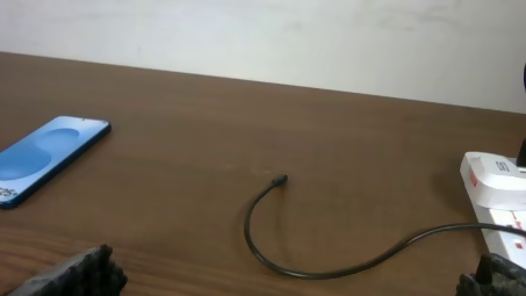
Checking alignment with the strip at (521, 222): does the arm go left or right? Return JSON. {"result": "right"}
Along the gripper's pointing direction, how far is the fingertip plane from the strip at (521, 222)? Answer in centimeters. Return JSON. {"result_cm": 19.6}
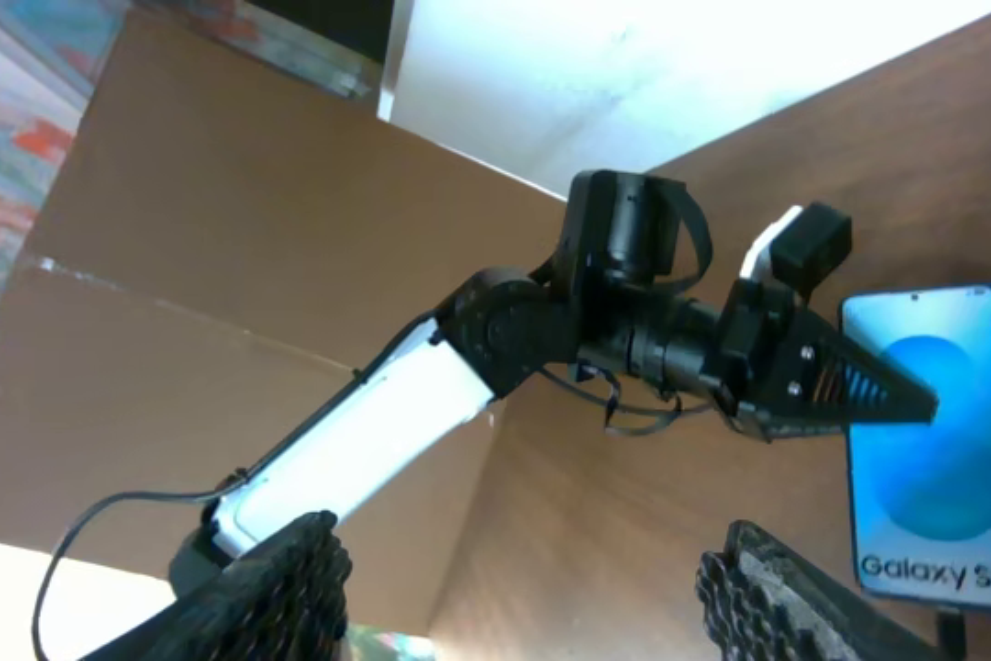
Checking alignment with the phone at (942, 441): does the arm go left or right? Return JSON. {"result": "right"}
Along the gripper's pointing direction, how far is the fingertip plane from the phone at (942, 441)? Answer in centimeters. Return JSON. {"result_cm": 18.1}
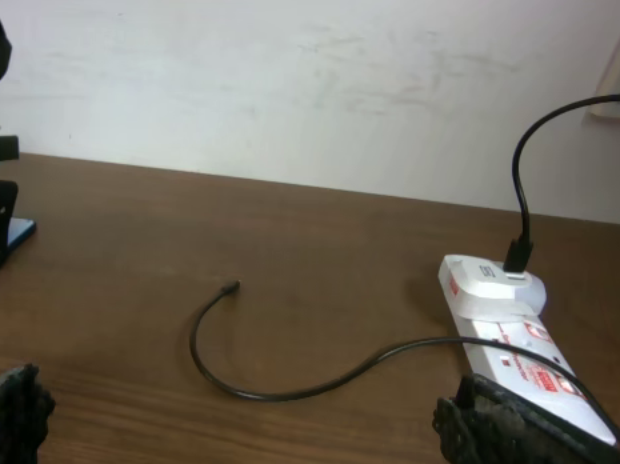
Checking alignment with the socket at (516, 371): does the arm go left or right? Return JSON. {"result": "right"}
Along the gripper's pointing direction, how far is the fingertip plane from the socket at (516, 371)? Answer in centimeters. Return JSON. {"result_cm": 16.2}
